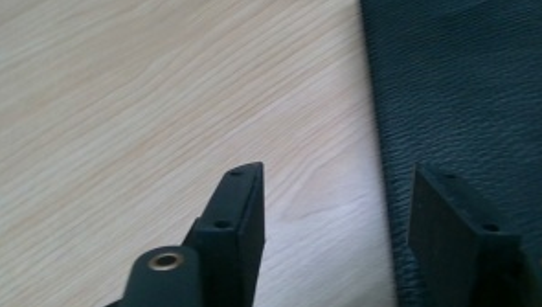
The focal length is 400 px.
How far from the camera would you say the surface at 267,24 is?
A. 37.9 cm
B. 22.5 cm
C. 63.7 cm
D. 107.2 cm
B
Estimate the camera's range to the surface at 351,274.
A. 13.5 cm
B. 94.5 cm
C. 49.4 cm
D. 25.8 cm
A
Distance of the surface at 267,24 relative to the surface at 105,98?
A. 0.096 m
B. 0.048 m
A
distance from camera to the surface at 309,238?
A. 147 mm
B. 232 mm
A
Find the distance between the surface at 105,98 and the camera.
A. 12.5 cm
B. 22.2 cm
B
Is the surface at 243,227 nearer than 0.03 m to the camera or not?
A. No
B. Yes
A
